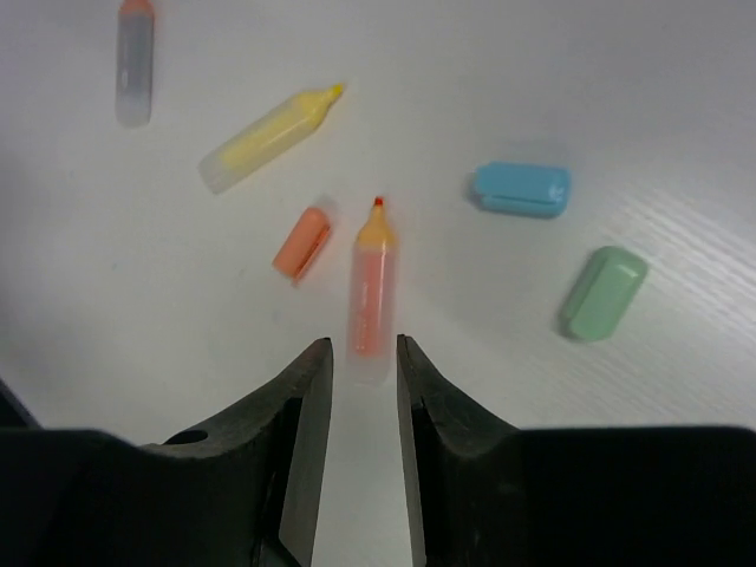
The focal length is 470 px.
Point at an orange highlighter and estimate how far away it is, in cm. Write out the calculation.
Pixel: (372, 285)
Endpoints: (366, 381), (378, 198)
Apparent size = √((378 - 366)² + (381 - 198)²) = 183 px
Real size ≈ 10.2 cm
Depth = focal length · real size / apparent size = 470 · 10.2 / 183 = 26.2 cm
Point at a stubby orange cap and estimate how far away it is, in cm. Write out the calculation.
Pixel: (304, 242)
Endpoints: (284, 275), (323, 213)
Apparent size = √((323 - 284)² + (275 - 213)²) = 73 px
Real size ≈ 4.1 cm
Depth = focal length · real size / apparent size = 470 · 4.1 / 73 = 26.4 cm
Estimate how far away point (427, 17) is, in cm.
25.8
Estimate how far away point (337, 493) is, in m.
0.264
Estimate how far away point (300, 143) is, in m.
0.280
